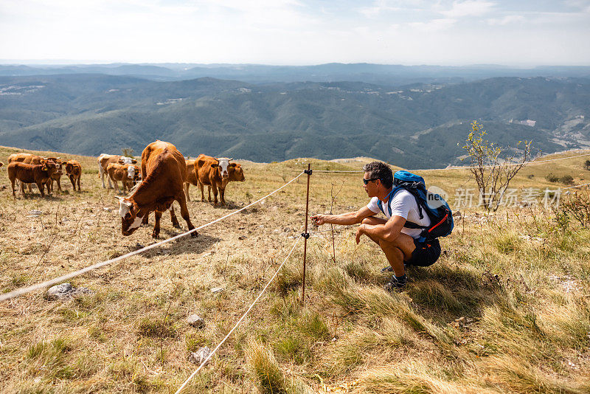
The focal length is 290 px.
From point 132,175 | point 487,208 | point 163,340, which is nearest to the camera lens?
point 163,340

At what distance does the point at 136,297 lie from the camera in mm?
5520

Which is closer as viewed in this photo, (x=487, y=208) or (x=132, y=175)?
(x=487, y=208)

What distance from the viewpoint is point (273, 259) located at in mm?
6785

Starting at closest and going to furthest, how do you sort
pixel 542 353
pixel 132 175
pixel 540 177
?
pixel 542 353 < pixel 132 175 < pixel 540 177

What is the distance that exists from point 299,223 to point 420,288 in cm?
704

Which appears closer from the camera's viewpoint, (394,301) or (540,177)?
(394,301)

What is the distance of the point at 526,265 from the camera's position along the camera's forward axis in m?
5.57

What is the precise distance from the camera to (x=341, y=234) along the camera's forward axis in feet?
29.3

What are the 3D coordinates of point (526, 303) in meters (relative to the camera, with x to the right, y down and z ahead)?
(3.46, 1.60, 4.39)

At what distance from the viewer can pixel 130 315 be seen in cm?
502

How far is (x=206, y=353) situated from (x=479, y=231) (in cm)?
769

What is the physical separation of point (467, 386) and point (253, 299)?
357cm

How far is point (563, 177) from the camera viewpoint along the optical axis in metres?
57.3

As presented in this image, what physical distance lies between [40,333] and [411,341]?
17.3ft

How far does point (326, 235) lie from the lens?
9.06m

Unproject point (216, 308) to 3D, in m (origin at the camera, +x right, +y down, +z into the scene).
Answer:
(-1.42, 2.01, 5.31)

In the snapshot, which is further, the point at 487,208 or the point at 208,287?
the point at 487,208

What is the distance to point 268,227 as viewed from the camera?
35.4 feet

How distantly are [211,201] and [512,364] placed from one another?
14076 millimetres

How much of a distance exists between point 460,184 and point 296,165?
27.8 m

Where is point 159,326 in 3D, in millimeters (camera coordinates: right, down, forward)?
(-2205, 2109, 4773)

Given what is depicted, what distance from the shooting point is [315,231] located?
9.55 m
